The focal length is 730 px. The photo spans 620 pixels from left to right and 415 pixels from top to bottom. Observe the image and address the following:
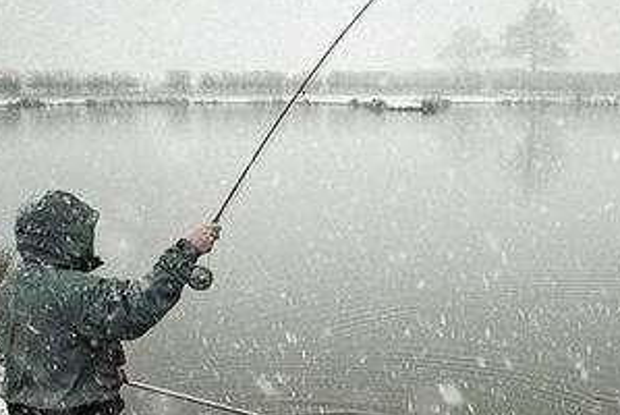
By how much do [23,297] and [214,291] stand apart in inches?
307

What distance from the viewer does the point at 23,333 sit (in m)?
3.98

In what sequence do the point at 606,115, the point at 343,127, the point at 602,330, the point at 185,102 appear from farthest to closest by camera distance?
the point at 185,102 → the point at 606,115 → the point at 343,127 → the point at 602,330

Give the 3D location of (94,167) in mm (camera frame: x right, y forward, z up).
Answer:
(-7061, 24755, 1248)

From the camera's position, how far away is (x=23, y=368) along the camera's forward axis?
4.04 m

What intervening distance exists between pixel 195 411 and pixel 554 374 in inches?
164

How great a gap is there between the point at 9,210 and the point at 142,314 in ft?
50.9

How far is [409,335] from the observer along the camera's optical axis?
9649mm

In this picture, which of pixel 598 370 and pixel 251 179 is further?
pixel 251 179

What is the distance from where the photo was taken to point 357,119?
4499 cm

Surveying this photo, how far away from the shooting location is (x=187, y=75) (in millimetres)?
75317

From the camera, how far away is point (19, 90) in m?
64.2

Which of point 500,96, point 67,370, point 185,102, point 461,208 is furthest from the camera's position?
point 500,96

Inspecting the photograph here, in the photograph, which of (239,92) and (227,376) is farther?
(239,92)

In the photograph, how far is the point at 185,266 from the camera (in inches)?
146

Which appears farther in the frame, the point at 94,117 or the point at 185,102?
the point at 185,102

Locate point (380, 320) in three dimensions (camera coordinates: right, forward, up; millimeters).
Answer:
(1009, 10227, -1617)

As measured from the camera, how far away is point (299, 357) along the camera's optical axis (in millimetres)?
8870

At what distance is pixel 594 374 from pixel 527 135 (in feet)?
92.0

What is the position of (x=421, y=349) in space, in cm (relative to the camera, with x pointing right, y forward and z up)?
(144, 910, -182)

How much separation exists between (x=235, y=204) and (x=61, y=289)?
48.4ft

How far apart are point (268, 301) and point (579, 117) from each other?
41340 mm

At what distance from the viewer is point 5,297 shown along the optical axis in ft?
13.3
